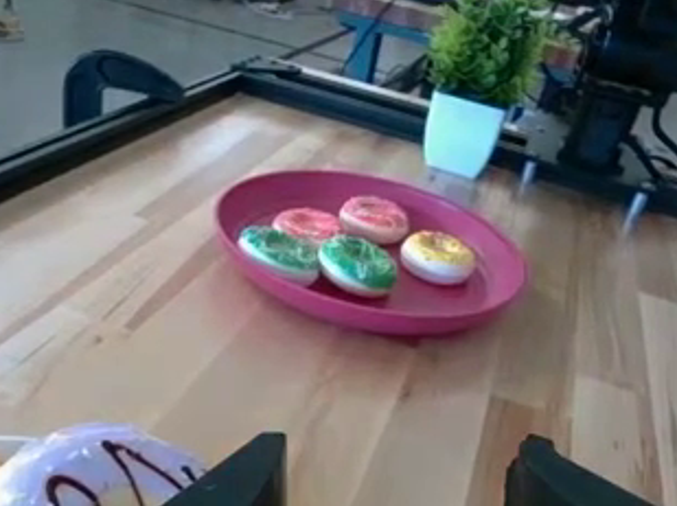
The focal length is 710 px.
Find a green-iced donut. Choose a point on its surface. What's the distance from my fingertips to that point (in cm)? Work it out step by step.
Where the fingertips would meet: pixel (411, 475), depth ≈ 11.0 cm
Green-iced donut: pixel (356, 263), depth ≈ 41.4 cm
Forward = object depth - fingertip depth = 41.4 - 11.0 = 30.4 cm
Right of the fingertips ≈ -0.4 cm
Down from the fingertips ≈ -7.0 cm
Total distance = sqrt(forward^2 + right^2 + down^2) = sqrt(30.4^2 + (-0.4)^2 + (-7.0)^2) = 31.2 cm
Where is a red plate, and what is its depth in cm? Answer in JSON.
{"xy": [268, 198], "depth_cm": 49.6}
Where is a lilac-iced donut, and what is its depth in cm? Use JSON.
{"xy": [93, 476], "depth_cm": 14.7}
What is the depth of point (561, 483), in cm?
8.9
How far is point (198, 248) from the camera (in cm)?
44.7
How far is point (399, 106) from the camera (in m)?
0.767
